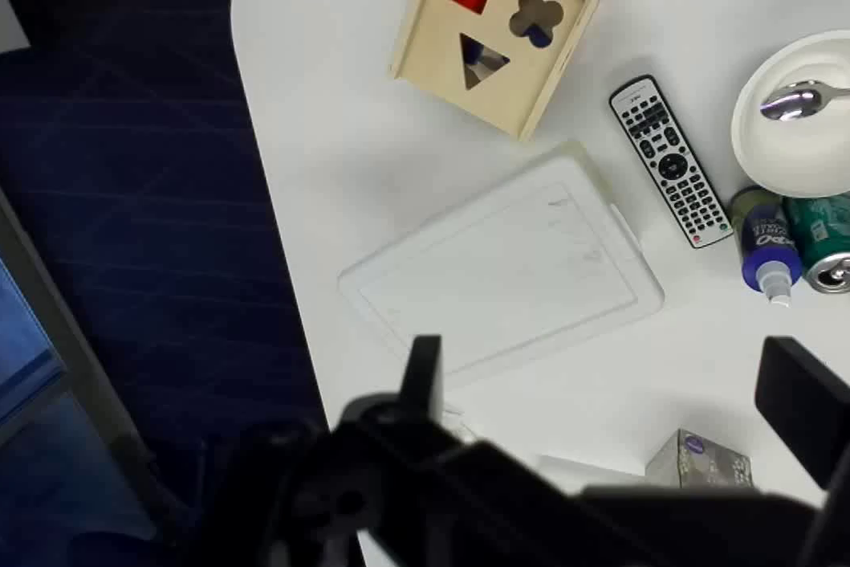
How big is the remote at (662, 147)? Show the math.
True size ≈ 20.1 cm
Opposite edges: (627, 84), (716, 242)
Size in pixels = √((716 - 627)² + (242 - 84)²) = 181 px
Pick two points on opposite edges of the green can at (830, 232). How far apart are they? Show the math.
True size ≈ 9.4 cm
Opposite edges: (820, 198), (848, 292)
Size in pixels = √((848 - 820)² + (292 - 198)²) = 98 px
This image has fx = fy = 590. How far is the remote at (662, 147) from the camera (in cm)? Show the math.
Distance from the camera = focal length · true size / size in pixels = 590 · 20.1 / 181 = 65.5 cm
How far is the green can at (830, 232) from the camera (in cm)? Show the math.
Distance from the camera = focal length · true size / size in pixels = 590 · 9.4 / 98 = 56.6 cm
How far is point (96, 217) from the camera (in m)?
1.868
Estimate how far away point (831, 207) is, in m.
0.567
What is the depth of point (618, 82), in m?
0.611
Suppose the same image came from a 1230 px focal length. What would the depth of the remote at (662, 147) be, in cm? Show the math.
Distance from the camera = focal length · true size / size in pixels = 1230 · 20.1 / 181 = 136.6 cm
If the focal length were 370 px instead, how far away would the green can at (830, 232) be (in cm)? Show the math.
Distance from the camera = focal length · true size / size in pixels = 370 · 9.4 / 98 = 35.5 cm
